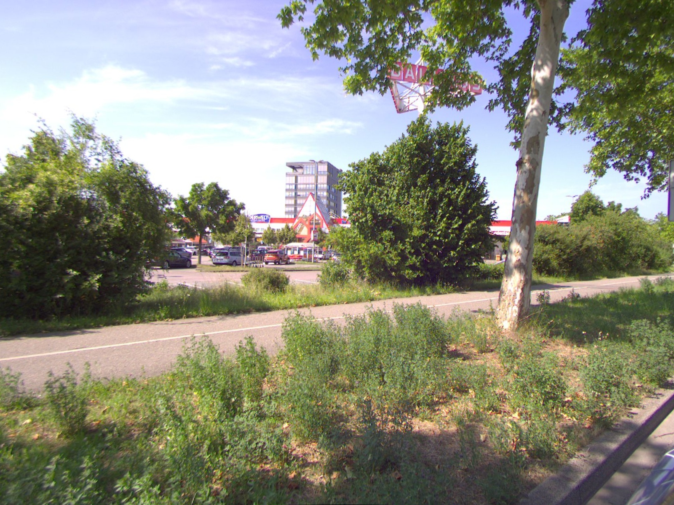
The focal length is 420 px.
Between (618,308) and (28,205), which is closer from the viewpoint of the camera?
(28,205)

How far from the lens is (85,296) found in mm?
8275

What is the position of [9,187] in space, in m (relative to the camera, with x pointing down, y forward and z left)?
(-1.21, 8.05, 6.23)

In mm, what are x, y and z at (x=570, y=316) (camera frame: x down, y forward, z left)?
(1301, 8751, -4923)

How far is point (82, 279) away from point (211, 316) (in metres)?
2.54

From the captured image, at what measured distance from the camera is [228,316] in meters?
9.09

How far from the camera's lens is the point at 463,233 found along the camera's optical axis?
51.5 ft

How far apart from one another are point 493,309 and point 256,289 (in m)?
6.96

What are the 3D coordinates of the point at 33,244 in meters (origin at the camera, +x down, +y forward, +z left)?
(-0.14, 7.77, 5.58)

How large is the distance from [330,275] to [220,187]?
79.8 ft

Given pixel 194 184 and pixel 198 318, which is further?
pixel 194 184

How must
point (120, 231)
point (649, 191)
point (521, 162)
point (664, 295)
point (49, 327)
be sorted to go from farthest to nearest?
point (649, 191)
point (664, 295)
point (120, 231)
point (49, 327)
point (521, 162)

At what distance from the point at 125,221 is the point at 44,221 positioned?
68.5 inches

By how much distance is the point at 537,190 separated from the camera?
6298 millimetres

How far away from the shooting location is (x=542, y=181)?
639 cm

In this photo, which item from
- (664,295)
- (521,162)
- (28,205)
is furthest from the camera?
(664,295)

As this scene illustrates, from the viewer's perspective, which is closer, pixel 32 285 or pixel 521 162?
pixel 521 162

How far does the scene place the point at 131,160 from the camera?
9.21 meters

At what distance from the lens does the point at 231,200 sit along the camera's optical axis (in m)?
35.9

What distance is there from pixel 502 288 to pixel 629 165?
624 inches

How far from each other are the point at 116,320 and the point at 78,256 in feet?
4.82

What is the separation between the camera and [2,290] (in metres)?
7.68

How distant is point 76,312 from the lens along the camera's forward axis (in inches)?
332
